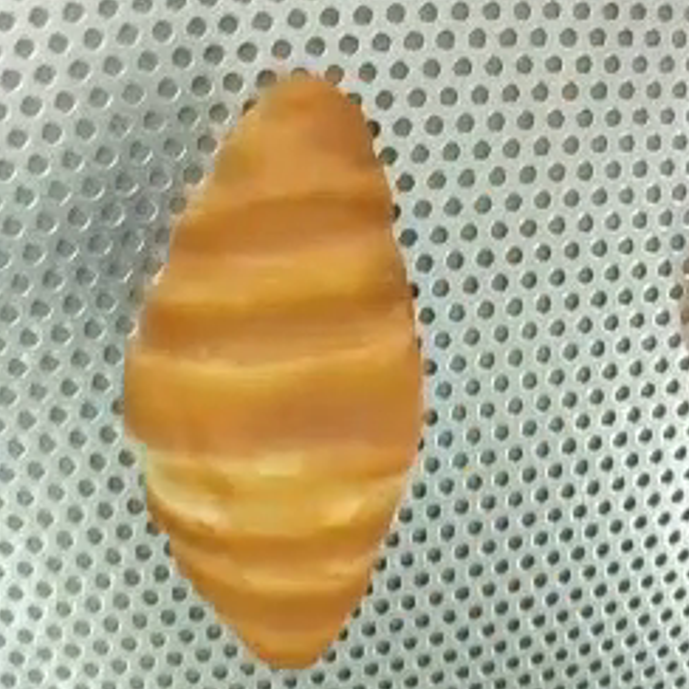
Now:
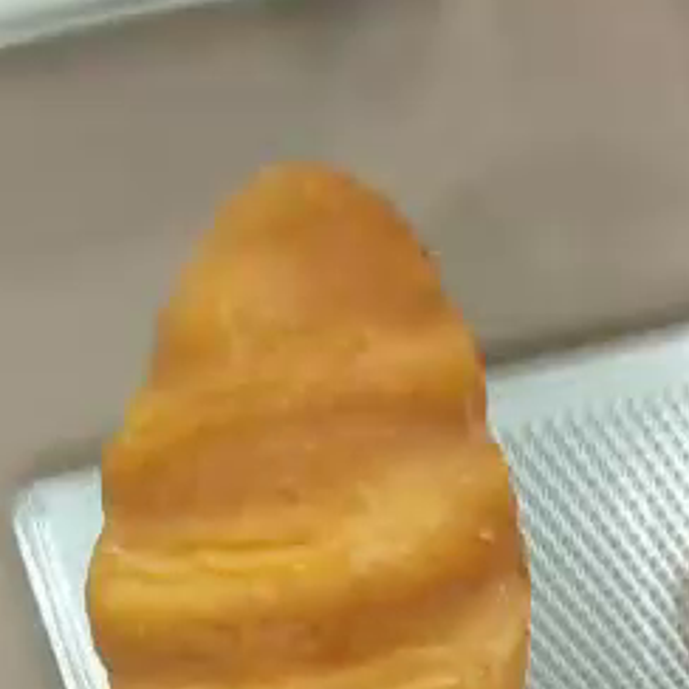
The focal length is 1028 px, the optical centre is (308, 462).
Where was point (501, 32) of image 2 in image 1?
out of view
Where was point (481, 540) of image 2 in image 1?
moved
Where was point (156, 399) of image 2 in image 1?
moved
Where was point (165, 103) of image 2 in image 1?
out of view
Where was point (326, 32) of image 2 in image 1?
out of view
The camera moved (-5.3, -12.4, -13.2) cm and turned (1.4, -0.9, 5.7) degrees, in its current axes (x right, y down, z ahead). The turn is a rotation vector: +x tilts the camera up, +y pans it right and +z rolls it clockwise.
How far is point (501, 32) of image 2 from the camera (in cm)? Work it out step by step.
Same point in image 1: out of view, so can't triangulate
Depth by eye ≈ 30.9 cm
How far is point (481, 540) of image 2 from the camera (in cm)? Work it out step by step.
Same point in image 1: it moved, so can't triangulate
Depth by eye ≈ 11.1 cm
